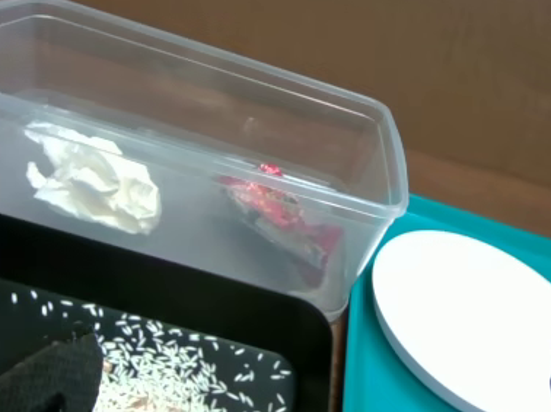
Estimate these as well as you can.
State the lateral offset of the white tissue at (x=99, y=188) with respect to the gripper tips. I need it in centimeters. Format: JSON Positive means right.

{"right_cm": -13.3}

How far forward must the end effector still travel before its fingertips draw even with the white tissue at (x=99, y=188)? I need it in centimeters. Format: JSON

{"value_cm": 17.3}

